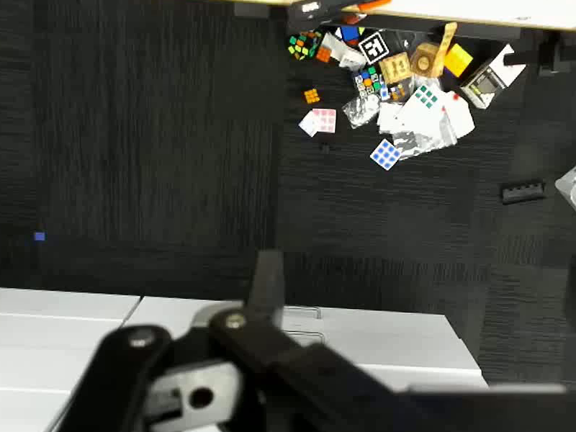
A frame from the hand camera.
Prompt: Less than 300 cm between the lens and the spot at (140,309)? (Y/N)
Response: Y

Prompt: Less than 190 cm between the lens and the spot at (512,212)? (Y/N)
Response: Y

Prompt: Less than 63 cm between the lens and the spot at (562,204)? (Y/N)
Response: N

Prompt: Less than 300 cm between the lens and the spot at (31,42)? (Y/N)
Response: Y

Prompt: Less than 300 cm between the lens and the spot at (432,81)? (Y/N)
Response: Y

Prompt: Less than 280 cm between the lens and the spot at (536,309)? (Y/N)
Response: Y

